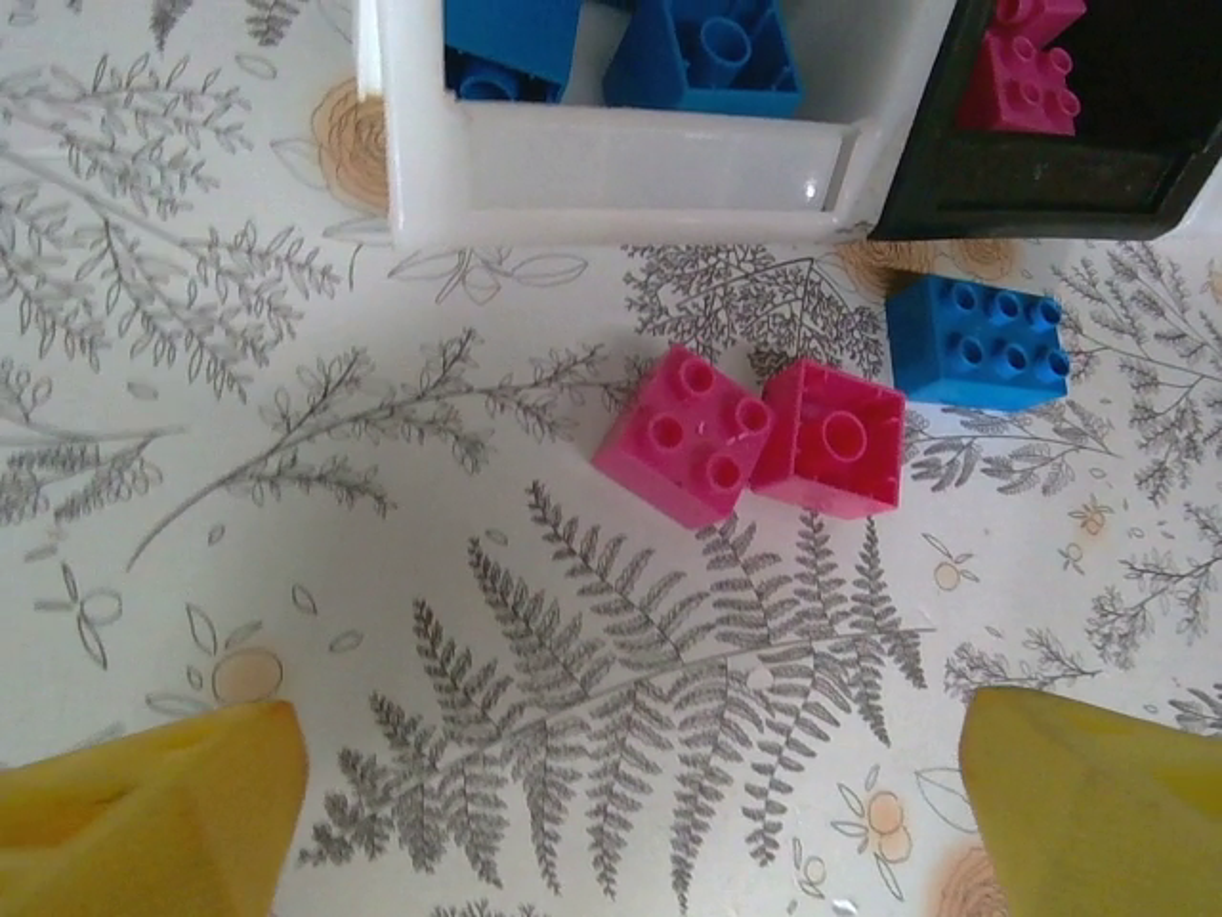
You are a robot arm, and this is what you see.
### Two claims: the blue brick at (x=974, y=344) is to the left of the small magenta-pink lego brick at (x=684, y=447), or the blue brick at (x=974, y=344) is to the right of the small magenta-pink lego brick at (x=684, y=447), from the camera's view. Which direction appears in the false claim: right or left?
a: right
b: left
b

### If a scanner bar swept this photo starting at its right side, which would it pass over sooner, the small magenta-pink lego brick at (x=684, y=447) or the blue brick at (x=974, y=344)?
a: the small magenta-pink lego brick
b: the blue brick
b

